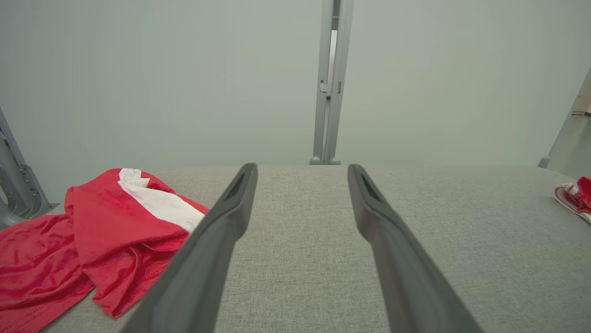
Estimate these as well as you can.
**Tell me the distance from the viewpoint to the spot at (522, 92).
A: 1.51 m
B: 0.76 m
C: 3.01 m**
B

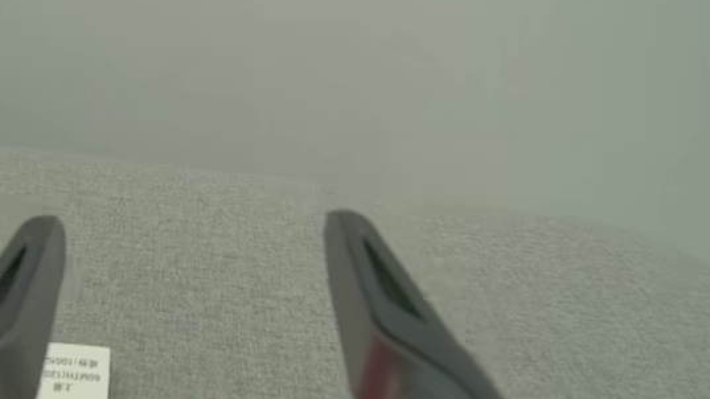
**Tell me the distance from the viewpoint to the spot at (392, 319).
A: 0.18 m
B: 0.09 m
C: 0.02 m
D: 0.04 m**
B

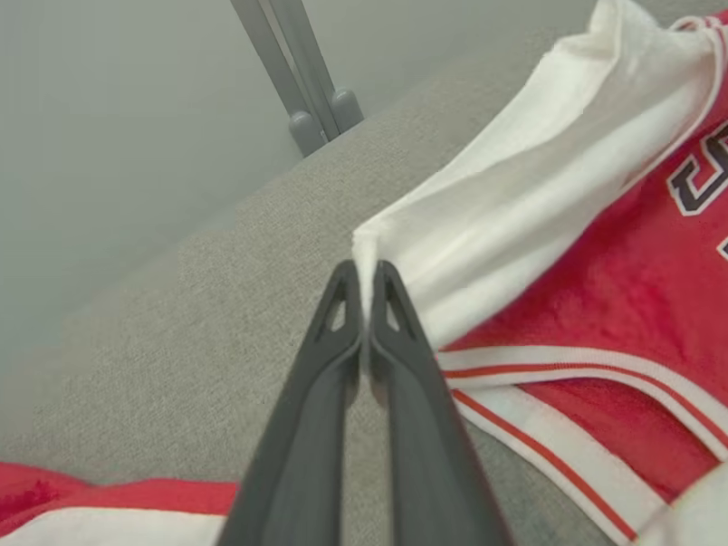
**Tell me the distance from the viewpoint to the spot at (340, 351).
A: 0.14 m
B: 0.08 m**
B

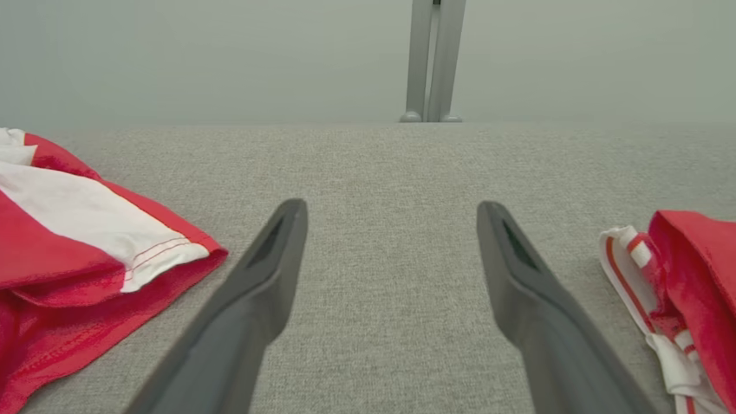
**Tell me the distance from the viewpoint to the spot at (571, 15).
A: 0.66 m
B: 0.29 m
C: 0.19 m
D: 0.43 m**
A

